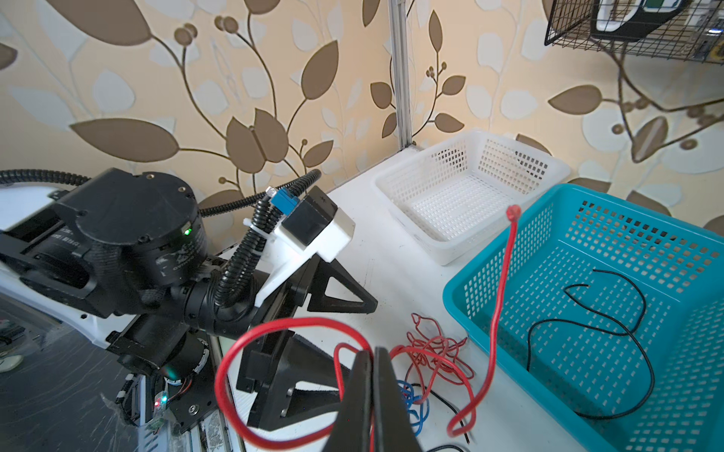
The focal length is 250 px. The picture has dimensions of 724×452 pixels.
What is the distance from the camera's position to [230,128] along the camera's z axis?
59.2 cm

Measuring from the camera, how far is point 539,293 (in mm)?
441

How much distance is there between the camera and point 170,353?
378 mm

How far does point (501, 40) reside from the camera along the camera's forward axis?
505mm

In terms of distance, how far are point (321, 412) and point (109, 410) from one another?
454mm

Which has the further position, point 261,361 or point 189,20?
point 189,20

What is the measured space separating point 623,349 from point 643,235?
0.568 feet

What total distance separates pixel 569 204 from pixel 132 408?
802 mm

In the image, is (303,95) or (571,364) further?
(303,95)

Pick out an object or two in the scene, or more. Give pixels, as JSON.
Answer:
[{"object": "red cable", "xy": [500, 289]}]

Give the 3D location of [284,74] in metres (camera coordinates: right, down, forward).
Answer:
(-0.201, -0.328, 0.606)

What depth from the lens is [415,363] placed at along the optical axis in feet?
1.295

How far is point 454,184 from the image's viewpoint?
0.692m

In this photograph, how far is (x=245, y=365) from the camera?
0.178 meters

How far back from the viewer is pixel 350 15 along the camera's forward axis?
632mm

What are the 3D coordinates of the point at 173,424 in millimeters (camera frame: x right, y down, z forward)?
(-291, 284, 378)

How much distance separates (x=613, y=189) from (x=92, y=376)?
1.012 metres

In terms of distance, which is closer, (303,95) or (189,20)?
(189,20)
